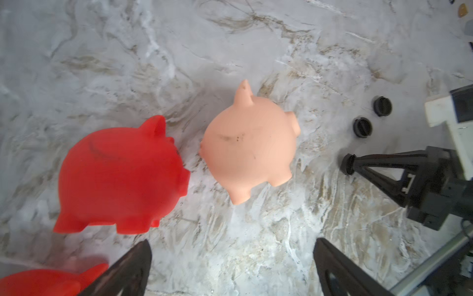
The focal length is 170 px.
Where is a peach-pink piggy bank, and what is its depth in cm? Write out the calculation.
Location: (247, 151)
Endpoints: (223, 186), (281, 109)
Apparent size = √((281 − 223)² + (186 − 109)²) = 96 px
Actual size ≈ 10.1 cm
Depth = focal length × actual size ÷ apparent size = 170 × 10.1 ÷ 96 = 17.9 cm
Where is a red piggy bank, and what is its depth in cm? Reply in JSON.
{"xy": [124, 176], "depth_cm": 14.4}
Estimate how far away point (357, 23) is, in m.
0.328
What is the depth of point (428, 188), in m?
0.200
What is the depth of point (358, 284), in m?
0.064
